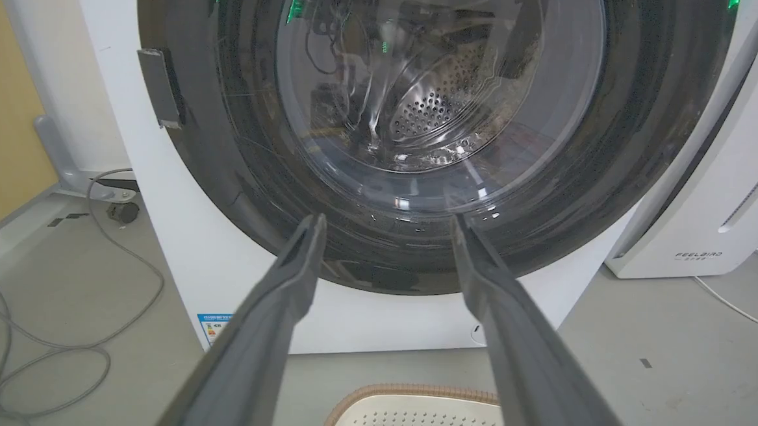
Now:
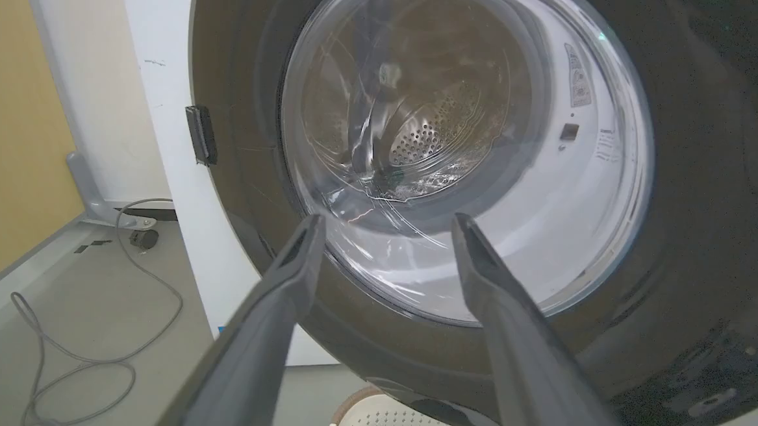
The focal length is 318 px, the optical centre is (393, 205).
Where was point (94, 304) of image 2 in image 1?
[67, 283]
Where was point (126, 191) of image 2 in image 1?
[103, 160]
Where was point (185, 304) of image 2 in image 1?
[166, 284]
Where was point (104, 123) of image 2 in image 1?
[74, 84]
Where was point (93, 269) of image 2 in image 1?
[67, 245]
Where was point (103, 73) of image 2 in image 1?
[70, 27]
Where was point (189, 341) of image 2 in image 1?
[170, 325]
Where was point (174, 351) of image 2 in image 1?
[153, 336]
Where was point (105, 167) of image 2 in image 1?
[78, 134]
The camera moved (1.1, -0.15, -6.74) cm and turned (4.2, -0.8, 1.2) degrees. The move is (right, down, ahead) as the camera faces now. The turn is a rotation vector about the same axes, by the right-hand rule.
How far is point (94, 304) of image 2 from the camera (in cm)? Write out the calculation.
Same point in image 1: (67, 283)
Lens distortion: too large to triangulate
Depth by eye: about 70.7 cm
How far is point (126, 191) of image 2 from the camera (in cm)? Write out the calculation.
Same point in image 1: (103, 160)
Lens distortion: too large to triangulate
Depth by eye: about 94.3 cm
